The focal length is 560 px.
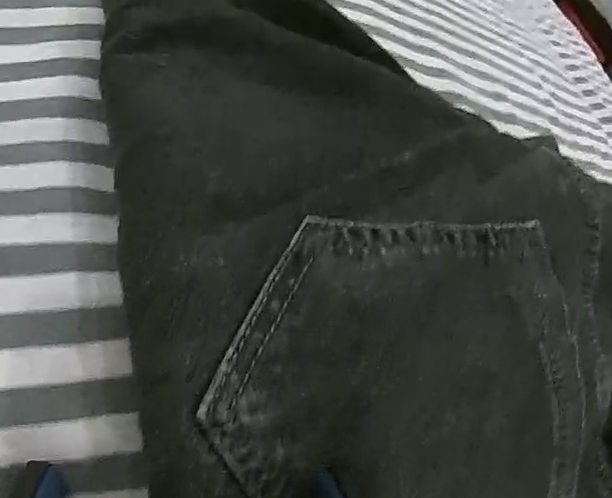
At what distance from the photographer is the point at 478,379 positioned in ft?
0.529

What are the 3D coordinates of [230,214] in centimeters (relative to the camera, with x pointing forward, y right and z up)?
(14.1, -1.9, 0.9)

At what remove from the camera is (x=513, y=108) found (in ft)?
1.110

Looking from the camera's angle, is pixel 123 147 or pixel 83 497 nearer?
pixel 83 497

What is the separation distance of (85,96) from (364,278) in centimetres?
9.8

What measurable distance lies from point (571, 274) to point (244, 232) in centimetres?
14.1

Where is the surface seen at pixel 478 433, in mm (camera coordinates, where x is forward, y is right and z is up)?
(155, 53, -52)

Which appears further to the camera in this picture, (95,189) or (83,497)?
(95,189)

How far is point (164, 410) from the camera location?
11.4 cm

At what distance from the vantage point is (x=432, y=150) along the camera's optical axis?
0.632ft

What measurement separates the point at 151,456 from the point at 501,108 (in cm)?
29.6

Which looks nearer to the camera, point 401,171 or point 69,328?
point 69,328

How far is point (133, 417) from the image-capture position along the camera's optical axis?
0.400 ft

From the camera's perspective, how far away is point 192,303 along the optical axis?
0.412 ft

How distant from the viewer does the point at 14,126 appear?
139 millimetres

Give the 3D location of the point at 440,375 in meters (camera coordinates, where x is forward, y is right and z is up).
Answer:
(0.154, 0.039, -0.035)

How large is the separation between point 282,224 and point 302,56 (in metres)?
0.066

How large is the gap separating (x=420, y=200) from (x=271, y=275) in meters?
0.065

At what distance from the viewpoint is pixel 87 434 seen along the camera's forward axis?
115 mm

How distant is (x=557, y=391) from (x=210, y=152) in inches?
5.57

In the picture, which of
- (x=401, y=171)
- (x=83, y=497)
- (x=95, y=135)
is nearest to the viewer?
(x=83, y=497)

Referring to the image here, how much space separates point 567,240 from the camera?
21.2cm

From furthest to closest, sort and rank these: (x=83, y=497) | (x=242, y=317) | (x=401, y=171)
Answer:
(x=401, y=171), (x=242, y=317), (x=83, y=497)
